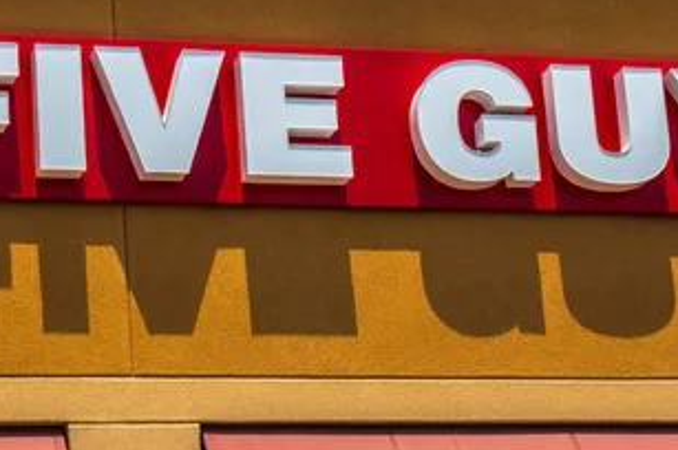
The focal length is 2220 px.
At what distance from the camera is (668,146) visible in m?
12.5

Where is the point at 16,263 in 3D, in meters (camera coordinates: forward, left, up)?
(11.52, 1.67, -0.20)

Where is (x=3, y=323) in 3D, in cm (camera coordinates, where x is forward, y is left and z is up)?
(1142, 172, -50)

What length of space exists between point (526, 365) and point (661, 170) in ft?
4.54

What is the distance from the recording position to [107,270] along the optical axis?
11.6 m

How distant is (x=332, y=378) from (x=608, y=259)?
1.77 meters

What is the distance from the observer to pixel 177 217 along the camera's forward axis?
11.8 metres

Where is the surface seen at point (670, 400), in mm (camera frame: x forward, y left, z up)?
(12166, -1821, -965)

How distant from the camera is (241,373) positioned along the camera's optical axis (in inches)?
459

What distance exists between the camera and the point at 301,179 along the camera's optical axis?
1193cm

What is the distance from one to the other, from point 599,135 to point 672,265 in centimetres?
84

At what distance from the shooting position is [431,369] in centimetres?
1195

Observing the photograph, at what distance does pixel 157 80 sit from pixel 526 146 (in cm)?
208

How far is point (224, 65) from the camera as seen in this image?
475 inches

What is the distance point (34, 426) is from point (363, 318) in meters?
1.86

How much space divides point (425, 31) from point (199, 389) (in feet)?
8.19

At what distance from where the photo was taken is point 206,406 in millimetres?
11550

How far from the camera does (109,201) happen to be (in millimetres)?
11715
